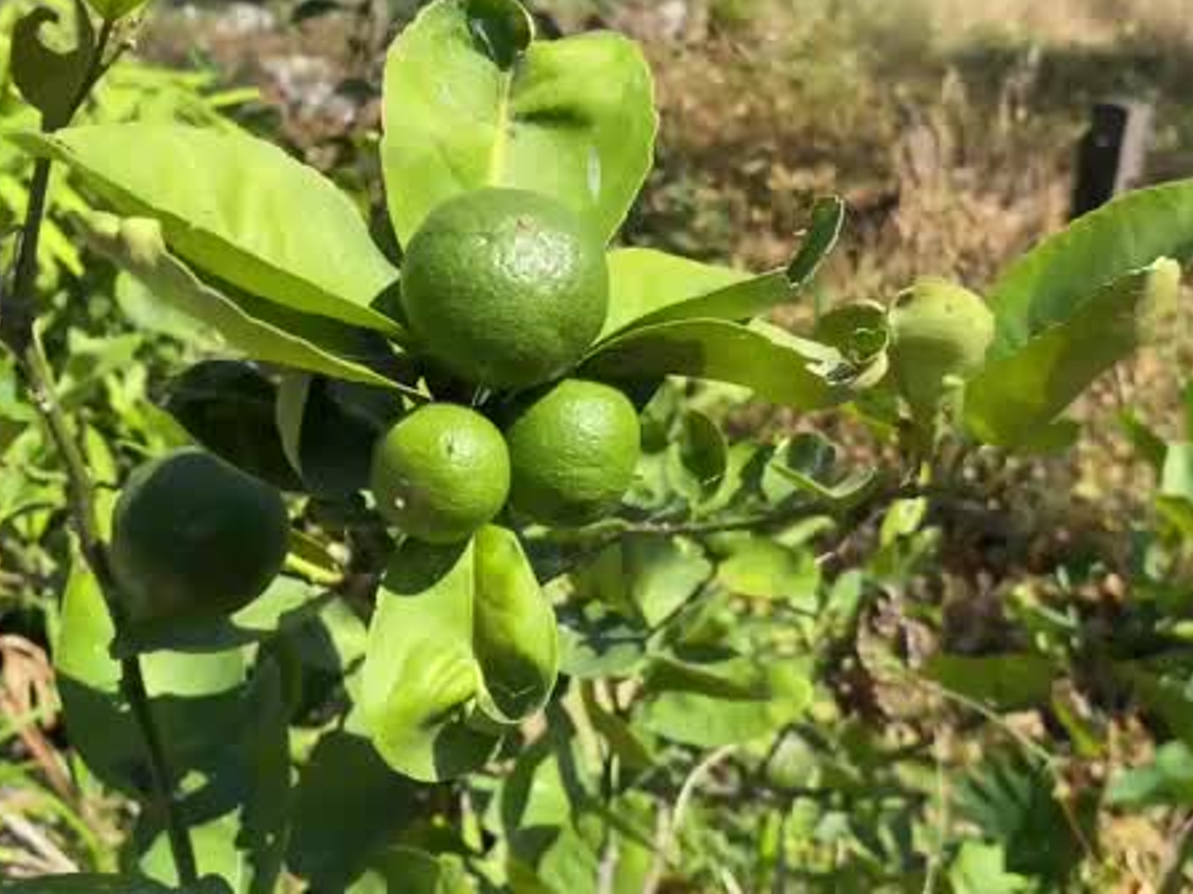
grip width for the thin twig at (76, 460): 0.4 cm
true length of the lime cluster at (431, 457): 11.9 cm
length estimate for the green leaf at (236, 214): 8.7 cm
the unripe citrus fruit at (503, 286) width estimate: 4.3 cm
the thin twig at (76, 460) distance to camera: 56.2 cm
